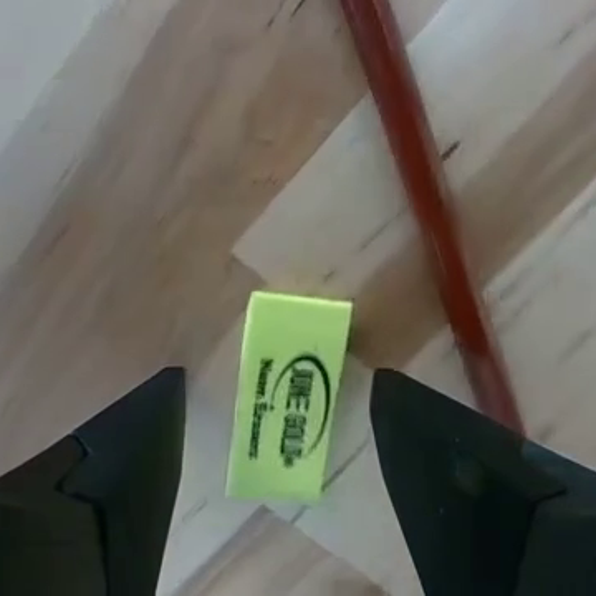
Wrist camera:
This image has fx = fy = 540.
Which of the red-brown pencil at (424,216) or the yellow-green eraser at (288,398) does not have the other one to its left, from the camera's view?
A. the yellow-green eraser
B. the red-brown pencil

A

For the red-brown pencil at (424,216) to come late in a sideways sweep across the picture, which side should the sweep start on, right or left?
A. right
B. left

B

